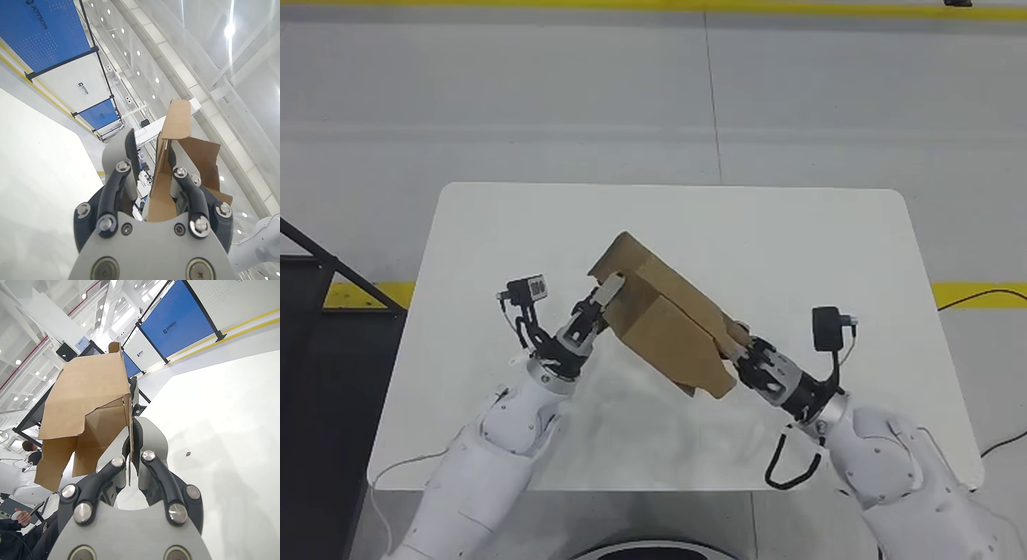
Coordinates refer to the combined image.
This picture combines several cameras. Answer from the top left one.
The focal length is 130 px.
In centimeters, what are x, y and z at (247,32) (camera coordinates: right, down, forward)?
(237.1, -240.7, 236.1)

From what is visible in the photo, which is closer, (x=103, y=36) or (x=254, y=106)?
(x=254, y=106)

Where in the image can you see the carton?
[178,118]

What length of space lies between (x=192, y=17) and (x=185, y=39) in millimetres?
621

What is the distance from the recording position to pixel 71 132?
62.9 cm

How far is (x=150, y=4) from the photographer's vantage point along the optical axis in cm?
417.1

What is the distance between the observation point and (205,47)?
337.5 centimetres

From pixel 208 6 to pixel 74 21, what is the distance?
3330 millimetres

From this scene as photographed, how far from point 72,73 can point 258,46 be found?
3907mm

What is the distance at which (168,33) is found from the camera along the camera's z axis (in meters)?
4.198

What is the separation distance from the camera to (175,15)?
3630mm

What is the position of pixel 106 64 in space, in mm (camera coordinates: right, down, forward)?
(-1660, -3685, 6278)

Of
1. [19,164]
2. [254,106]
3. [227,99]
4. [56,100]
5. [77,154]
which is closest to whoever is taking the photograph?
[19,164]

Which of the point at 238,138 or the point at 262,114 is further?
the point at 238,138

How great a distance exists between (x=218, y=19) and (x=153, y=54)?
105.06 inches

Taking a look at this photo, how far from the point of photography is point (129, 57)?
6139 millimetres

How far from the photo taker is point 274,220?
350 mm

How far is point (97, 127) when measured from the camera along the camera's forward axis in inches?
176.45
